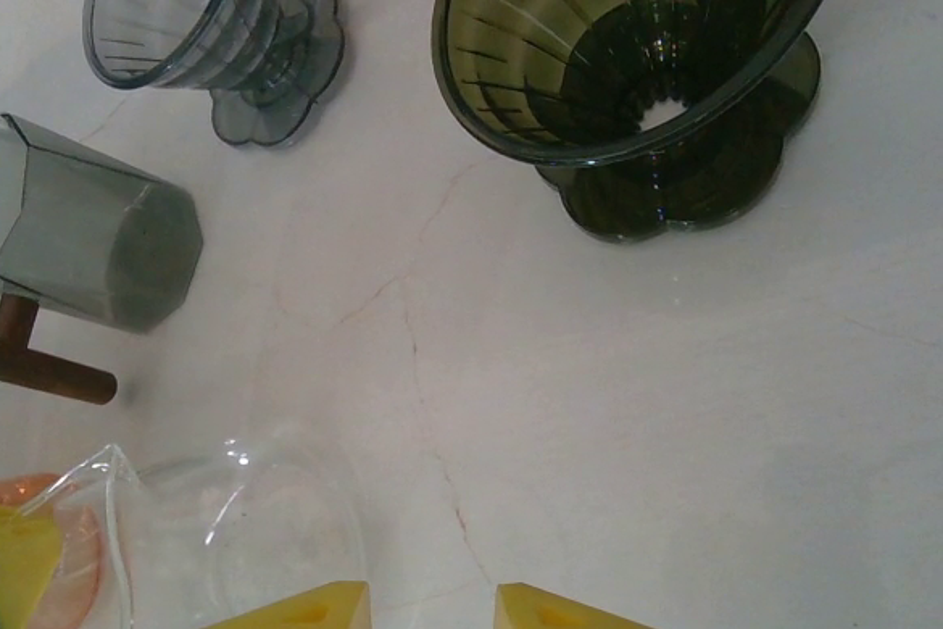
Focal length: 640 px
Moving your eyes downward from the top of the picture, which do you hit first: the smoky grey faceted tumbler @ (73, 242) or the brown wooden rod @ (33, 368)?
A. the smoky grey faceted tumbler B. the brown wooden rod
A.
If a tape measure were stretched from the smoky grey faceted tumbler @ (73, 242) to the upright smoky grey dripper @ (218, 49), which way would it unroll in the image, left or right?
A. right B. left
A.
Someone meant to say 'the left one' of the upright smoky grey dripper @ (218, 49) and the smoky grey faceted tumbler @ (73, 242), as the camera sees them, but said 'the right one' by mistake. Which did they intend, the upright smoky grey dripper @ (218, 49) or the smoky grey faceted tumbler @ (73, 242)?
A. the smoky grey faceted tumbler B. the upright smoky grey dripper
A.
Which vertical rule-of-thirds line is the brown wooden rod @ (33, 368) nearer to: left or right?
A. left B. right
A.
